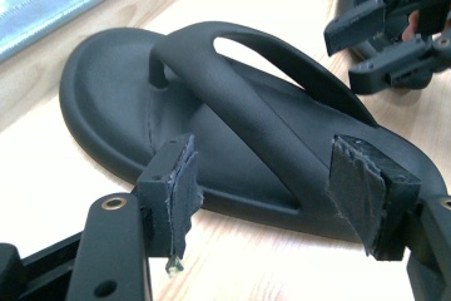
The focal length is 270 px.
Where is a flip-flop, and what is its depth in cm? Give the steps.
Pixel: (150, 87)
Endpoints: (227, 214), (284, 42)
Span in the image = sqrt((284 - 227)^2 + (214 - 42)^2) = 181 px
True span: about 11.9 cm
Depth = focal length * true span / span in the image = 270 * 11.9 / 181 = 17.8 cm
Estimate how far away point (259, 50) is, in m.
0.186
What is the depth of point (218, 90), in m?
0.139
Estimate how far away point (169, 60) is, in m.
0.151
